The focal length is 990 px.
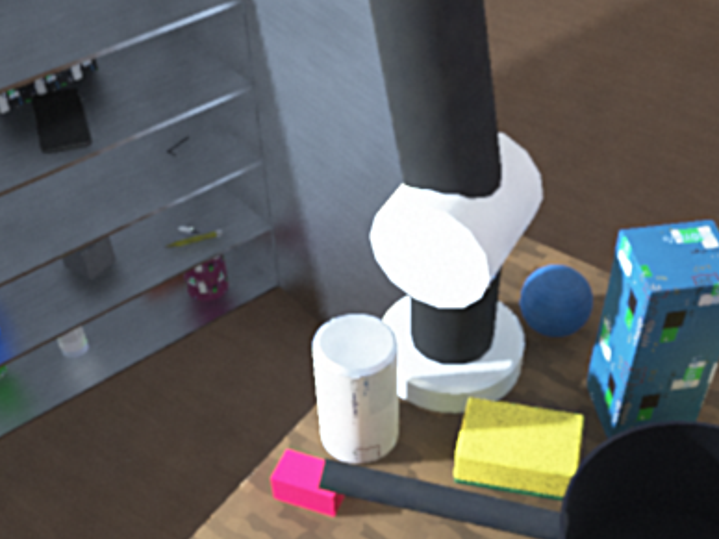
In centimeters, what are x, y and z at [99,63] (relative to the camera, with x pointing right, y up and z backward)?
(-43.1, 34.0, -171.9)

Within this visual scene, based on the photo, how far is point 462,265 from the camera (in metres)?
0.750

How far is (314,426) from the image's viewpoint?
2.838ft

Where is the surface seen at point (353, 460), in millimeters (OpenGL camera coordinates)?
(-5, -162, -827)

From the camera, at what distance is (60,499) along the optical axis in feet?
5.372

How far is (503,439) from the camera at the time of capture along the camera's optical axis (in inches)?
31.44

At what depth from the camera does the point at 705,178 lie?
7.235 feet

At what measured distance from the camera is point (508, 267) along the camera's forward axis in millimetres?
1006

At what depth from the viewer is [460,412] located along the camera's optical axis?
866mm

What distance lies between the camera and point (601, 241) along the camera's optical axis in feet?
6.759
